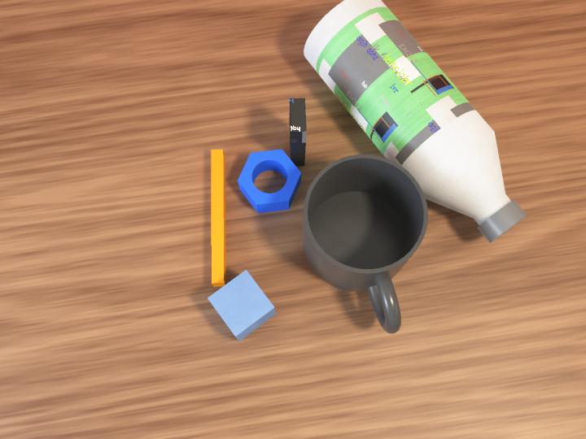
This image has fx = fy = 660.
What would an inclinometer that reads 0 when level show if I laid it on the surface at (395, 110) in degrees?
36 deg.
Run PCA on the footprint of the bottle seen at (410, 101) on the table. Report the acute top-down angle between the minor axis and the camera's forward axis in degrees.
55 deg.
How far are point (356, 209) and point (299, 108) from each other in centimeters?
8.8 cm.
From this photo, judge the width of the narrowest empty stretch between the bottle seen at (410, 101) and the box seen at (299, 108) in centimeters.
3.0 cm.
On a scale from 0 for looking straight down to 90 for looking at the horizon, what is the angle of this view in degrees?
16 deg.
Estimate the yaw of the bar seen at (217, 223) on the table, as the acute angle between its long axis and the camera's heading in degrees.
3 deg.
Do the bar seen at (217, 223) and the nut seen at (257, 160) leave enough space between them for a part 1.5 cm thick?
No.
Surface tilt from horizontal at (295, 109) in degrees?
2 deg.
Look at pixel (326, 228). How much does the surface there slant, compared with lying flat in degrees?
0 deg.
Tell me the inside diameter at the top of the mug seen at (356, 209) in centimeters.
7.1 cm.
